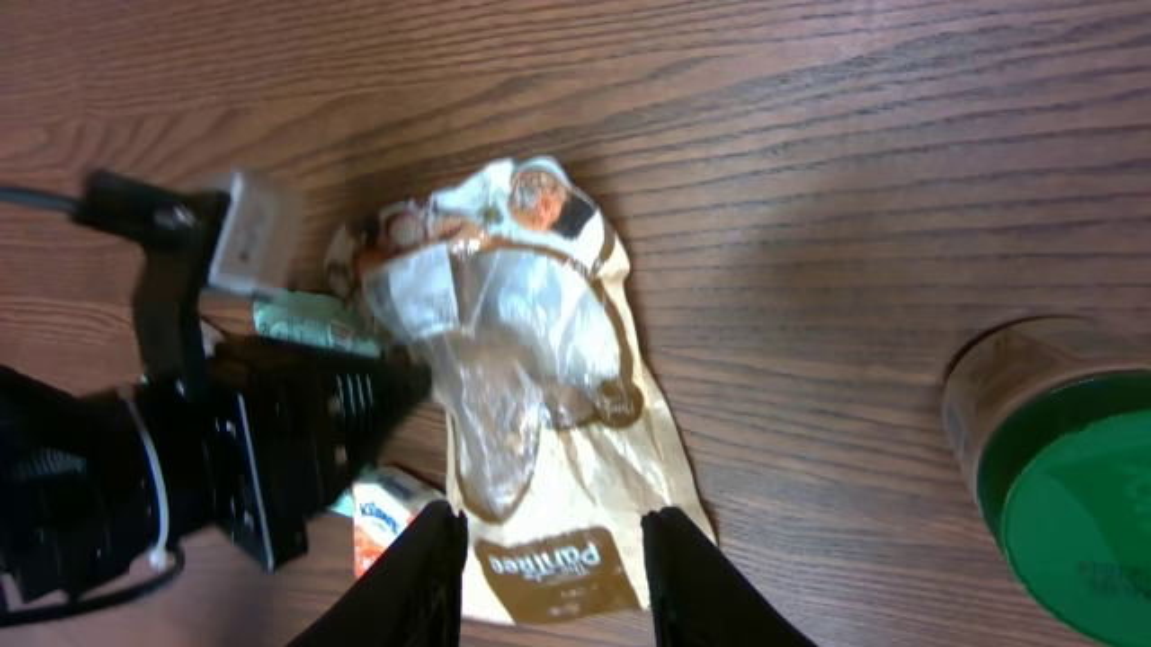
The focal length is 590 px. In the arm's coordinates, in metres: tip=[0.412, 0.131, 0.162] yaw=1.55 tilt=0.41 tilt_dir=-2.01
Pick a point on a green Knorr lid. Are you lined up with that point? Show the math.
Green Knorr lid: pixel (1065, 466)
Spot straight below the gripper: (719, 307)
Error right in the picture ≈ 0.094 m
Error up in the picture ≈ -0.011 m
Picture right, in the arm's axes = (cos(yaw), sin(yaw)) = (cos(1.55), sin(1.55)) = (0.021, 1.000)
Picture up, in the arm's axes = (-sin(yaw), cos(yaw)) = (-1.000, 0.021)
Move = error right * picture right + error up * picture up = 0.094 * (0.021, 1.000) + (-0.011) * (-1.000, 0.021) = (0.013, 0.094) m
Target = tip + move = (0.412, 0.131) + (0.013, 0.094) = (0.425, 0.225) m
Length of the move = sqrt(0.013^2 + 0.094^2) = 0.095 m
Lined up (within 0.02 m)? 0.095 >= 0.02, so no
